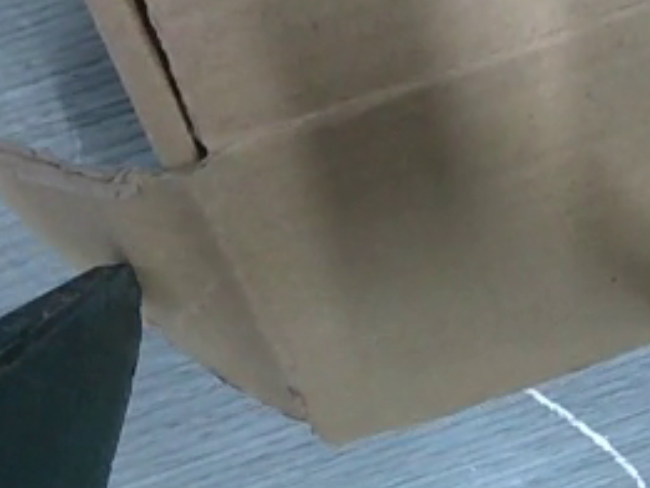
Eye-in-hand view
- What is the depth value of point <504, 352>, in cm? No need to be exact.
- 14 centimeters.
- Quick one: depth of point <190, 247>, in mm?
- 138 millimeters.
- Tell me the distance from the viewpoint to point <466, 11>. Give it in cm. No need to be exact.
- 12 centimeters.
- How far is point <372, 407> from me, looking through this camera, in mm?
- 146 millimeters.
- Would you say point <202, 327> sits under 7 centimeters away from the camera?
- No.
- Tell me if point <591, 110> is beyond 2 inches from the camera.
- Yes.
